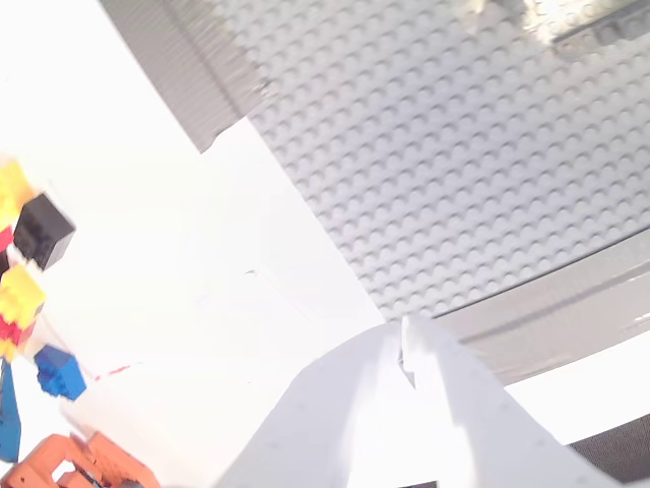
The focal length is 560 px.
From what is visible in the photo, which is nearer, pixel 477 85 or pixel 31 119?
pixel 477 85

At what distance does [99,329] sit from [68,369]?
0.052m

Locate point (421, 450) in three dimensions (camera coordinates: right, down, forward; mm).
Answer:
(35, 122, 275)

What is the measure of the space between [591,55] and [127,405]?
34.9 cm

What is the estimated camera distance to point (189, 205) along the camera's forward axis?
25.3 cm

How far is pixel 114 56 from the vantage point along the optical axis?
22.8 centimetres

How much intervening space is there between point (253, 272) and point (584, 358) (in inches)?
6.28

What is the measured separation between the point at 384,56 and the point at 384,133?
3.1 centimetres

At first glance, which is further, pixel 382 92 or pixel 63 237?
pixel 63 237

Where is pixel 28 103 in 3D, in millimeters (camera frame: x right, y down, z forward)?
(-186, -68, 253)

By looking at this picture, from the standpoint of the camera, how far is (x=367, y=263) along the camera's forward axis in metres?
0.237

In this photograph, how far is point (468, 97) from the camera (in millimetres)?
193

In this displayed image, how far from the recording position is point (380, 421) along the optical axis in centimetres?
27.4

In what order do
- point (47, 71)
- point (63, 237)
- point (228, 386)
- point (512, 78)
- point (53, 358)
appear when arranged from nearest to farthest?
point (512, 78) < point (47, 71) < point (63, 237) < point (228, 386) < point (53, 358)

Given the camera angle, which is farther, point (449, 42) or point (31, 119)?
point (31, 119)

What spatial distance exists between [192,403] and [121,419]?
8.8 centimetres

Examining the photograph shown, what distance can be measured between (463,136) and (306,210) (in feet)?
0.245

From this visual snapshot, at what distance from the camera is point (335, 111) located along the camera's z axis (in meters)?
0.212

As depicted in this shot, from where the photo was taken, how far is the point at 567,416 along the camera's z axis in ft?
0.787

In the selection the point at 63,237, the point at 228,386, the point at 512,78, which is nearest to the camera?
the point at 512,78

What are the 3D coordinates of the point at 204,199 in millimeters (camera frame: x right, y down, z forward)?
(-70, -11, 249)

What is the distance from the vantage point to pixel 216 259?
0.261 meters

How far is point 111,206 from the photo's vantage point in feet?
0.877
